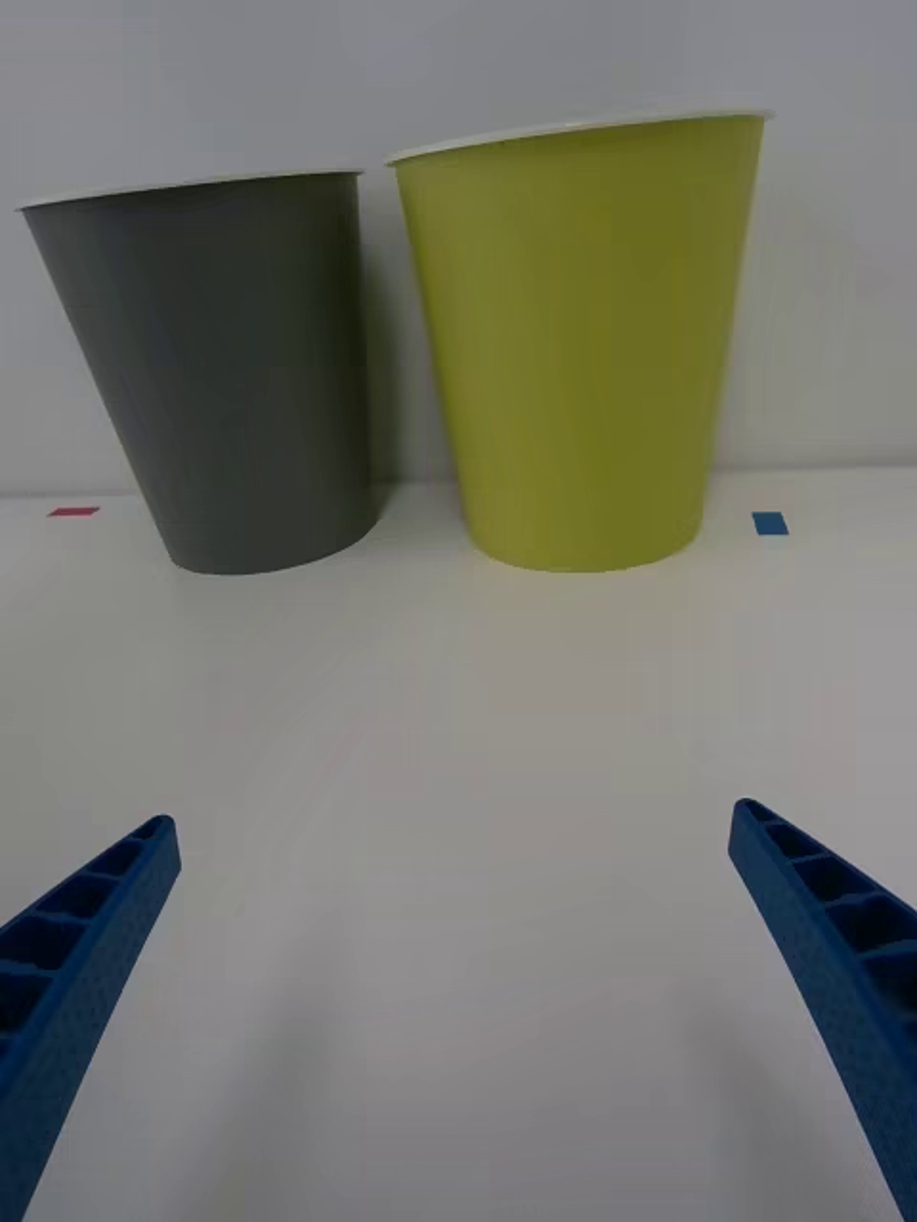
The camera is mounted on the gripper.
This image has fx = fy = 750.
Input: Quick check: the light green bin at column 583, row 344 wider than 300 millimetres?
Output: Nope
Input: Distance of the light green bin at column 583, row 344 from the lens? A rough figure will do. Write numbers in words.
Output: Three hundred eighty-one millimetres
Input: In this picture, how far from the camera is the gray bin at column 239, row 363? A rough figure will do. Write numbers in words.
Output: Four hundred twenty-one millimetres
